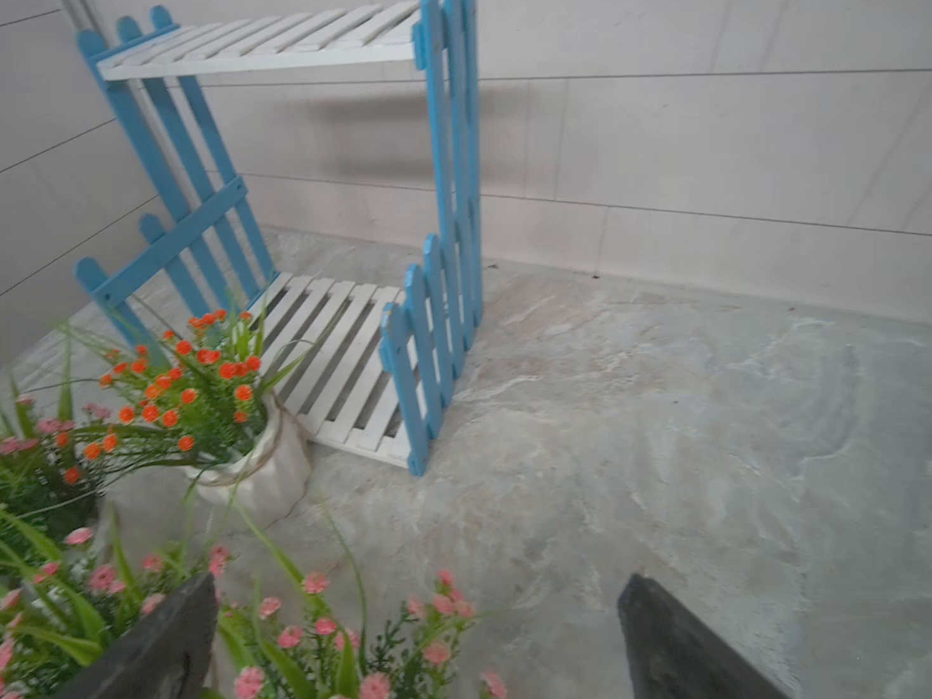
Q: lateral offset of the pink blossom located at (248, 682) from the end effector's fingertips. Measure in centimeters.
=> left by 6.4
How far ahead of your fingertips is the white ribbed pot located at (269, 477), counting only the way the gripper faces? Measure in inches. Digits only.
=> 7.6
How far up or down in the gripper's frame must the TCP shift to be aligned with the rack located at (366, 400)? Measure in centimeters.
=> down by 14.7
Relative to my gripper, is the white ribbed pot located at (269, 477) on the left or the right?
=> left
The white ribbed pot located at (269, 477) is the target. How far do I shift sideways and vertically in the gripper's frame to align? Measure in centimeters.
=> left by 11.9 / down by 14.2
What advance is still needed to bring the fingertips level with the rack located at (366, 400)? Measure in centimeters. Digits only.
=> 30.4
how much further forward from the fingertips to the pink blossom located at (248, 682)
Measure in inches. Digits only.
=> 1.1
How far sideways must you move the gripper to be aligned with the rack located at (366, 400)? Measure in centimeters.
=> left by 5.6
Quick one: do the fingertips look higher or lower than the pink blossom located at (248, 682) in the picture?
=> higher
